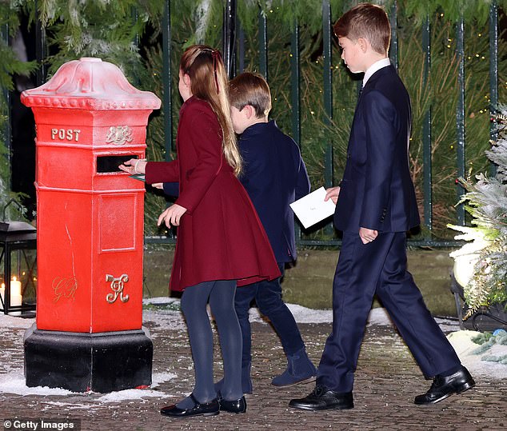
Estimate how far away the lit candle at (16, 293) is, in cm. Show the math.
Edges: (16, 276), (16, 306)
Real size ≈ 21.4 cm
Apparent size = 306 - 276 = 30 px
Focal length ≈ 2250 px
Depth = focal length × real size / apparent size = 2250 × 21.4 / 30 = 1605.0 cm
